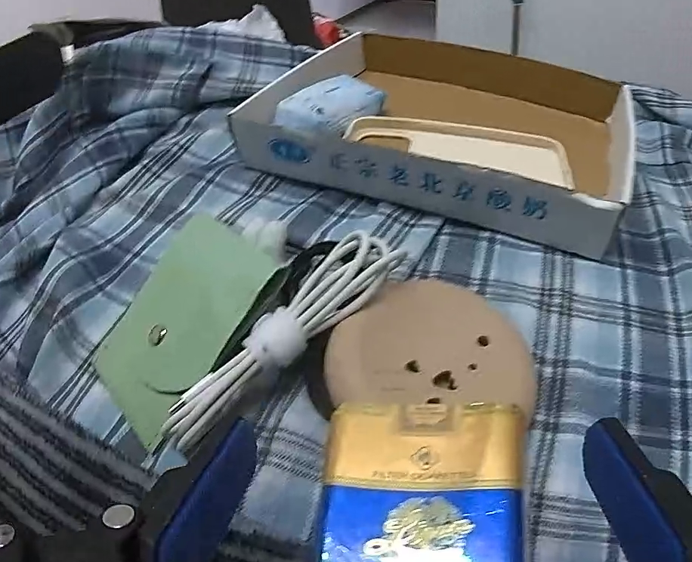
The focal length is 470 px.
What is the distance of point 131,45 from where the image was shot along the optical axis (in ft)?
1.115

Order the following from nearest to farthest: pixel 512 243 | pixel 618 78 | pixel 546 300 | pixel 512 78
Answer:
pixel 546 300 < pixel 512 243 < pixel 512 78 < pixel 618 78

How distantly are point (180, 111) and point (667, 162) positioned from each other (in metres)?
0.399

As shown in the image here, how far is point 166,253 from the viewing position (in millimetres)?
213

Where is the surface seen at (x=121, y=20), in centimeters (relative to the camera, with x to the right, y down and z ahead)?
(-31.1, -34.1, 49.3)

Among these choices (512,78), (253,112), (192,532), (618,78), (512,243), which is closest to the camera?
(192,532)

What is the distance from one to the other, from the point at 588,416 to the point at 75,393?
0.761ft

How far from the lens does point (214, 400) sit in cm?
15.7

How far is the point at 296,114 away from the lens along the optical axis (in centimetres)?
29.7

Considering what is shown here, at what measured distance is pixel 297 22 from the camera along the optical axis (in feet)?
3.465

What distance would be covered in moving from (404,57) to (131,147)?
0.245 m

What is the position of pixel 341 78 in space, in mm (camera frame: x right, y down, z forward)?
(-7, -154, 330)

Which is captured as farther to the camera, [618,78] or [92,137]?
[618,78]

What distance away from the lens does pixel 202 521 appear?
0.261 feet

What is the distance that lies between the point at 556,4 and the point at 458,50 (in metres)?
1.065

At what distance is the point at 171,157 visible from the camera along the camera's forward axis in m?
0.333

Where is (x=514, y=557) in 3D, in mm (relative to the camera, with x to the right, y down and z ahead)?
(39, 68, 94)

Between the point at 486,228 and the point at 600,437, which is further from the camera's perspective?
the point at 486,228

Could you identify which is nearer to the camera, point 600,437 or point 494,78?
point 600,437

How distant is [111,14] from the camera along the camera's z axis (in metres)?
1.493

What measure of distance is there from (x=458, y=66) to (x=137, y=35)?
0.292m

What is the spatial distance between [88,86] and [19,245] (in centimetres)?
16.7

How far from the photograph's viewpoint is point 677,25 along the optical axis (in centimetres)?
91.8
